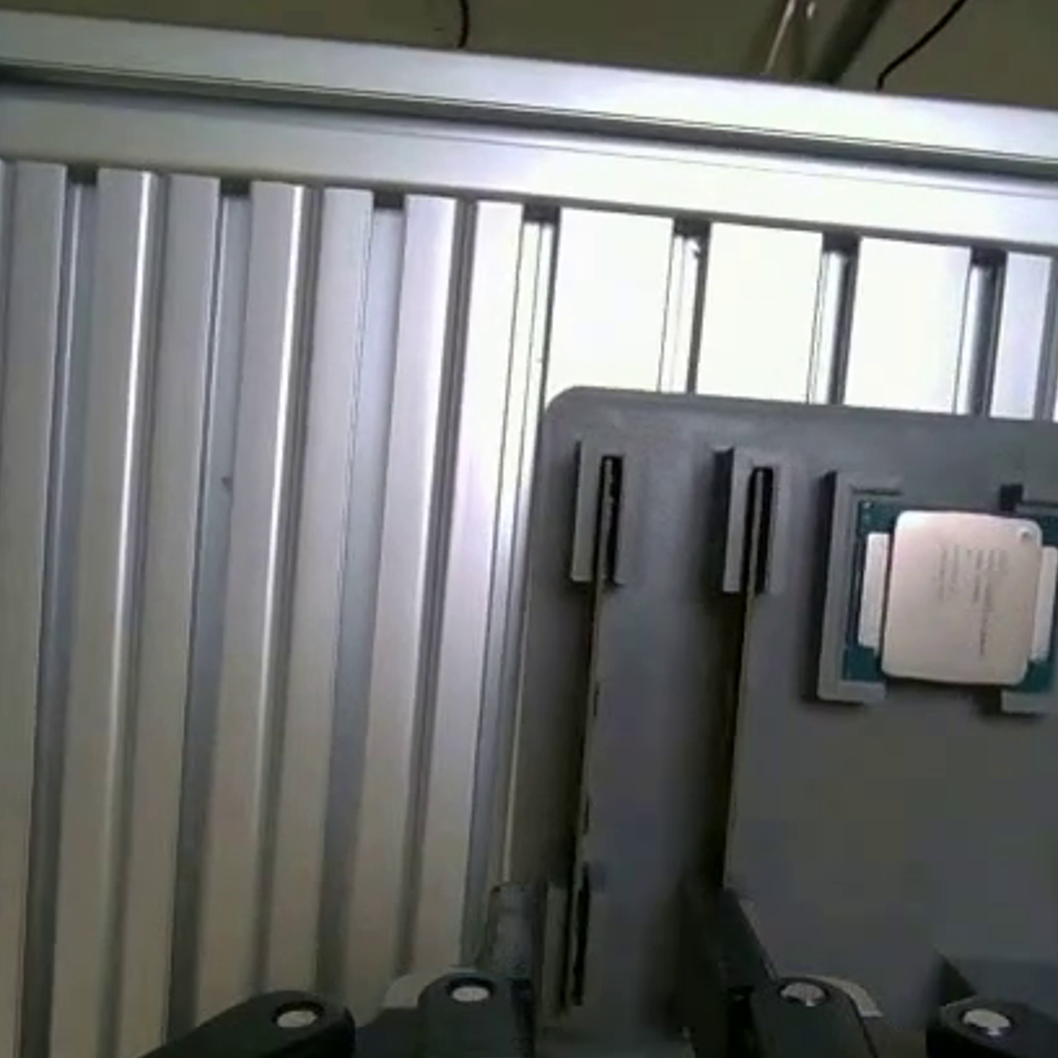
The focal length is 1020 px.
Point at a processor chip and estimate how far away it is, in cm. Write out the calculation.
Position in the image: (960, 587)
Opposite edges: (955, 683), (963, 515)
Size in pixels = √((963 − 955)² + (683 − 515)²) = 168 px
Physical size ≈ 4.2 cm
Depth = focal length × physical size / size in pixels = 1020 × 4.2 / 168 = 25.5 cm
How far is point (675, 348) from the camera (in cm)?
27.2
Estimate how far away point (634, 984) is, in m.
0.271
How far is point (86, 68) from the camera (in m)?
0.261
